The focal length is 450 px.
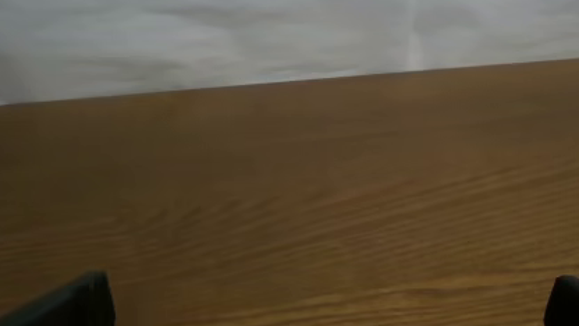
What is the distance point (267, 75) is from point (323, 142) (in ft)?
0.623

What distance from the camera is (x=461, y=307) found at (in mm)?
303

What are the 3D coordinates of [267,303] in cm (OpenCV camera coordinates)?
(-1.4, 9.6, 31.8)

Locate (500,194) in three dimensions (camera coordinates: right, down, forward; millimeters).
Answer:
(195, 29, 402)

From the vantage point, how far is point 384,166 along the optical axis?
1.474 ft

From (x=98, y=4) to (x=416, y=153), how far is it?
0.424 m

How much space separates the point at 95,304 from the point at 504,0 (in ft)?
2.194

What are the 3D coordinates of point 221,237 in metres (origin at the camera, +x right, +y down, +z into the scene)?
(-0.053, 0.060, 0.377)

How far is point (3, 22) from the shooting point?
0.563 meters

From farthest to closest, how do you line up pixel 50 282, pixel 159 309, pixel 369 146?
pixel 369 146, pixel 50 282, pixel 159 309

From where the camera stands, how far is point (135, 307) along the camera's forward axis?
1.062ft

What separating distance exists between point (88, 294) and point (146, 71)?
1.841 feet

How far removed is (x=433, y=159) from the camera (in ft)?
1.491

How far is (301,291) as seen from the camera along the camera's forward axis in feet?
1.064

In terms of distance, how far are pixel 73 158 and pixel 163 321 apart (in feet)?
0.843

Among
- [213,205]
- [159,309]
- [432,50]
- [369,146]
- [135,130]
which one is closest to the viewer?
[159,309]

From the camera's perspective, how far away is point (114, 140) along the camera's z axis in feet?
1.710

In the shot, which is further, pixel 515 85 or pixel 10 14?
pixel 515 85

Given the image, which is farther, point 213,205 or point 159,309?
point 213,205

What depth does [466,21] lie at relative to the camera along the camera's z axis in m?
0.619

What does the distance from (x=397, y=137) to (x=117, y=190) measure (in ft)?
0.959

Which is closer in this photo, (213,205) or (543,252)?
(543,252)

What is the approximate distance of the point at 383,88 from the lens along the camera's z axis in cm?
60.5
